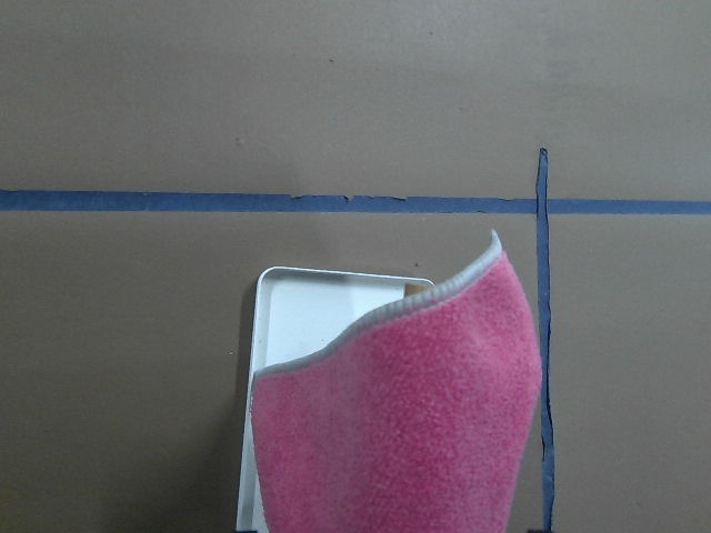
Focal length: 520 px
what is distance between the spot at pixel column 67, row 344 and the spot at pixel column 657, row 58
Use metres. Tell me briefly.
Around 0.423m.

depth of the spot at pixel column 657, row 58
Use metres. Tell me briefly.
Roughly 0.372m.

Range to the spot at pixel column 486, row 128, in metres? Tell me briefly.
That's 0.326m.

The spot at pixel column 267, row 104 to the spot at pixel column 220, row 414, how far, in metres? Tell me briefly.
Looks like 0.169m.

